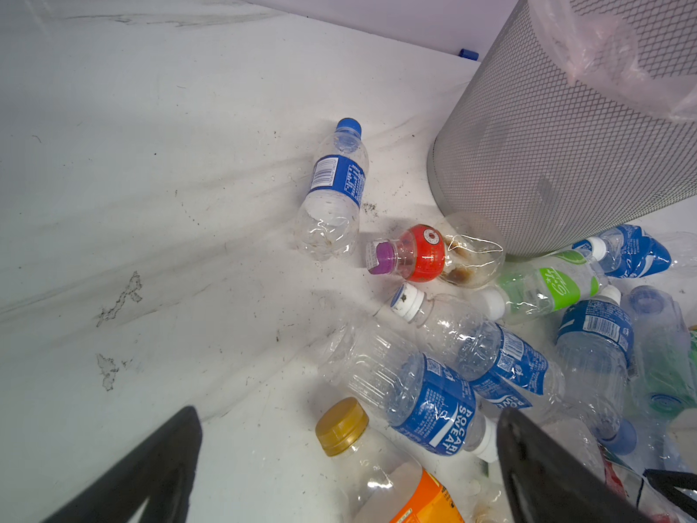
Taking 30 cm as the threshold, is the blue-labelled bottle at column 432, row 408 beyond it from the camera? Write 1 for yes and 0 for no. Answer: 0
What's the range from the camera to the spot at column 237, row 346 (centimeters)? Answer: It's 26.1 cm away.
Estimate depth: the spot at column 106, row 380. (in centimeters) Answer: I'd estimate 22.9 cm.
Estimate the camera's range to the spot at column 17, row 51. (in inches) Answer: Maybe 12.0 in.
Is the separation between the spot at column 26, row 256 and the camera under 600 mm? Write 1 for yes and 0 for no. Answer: 1
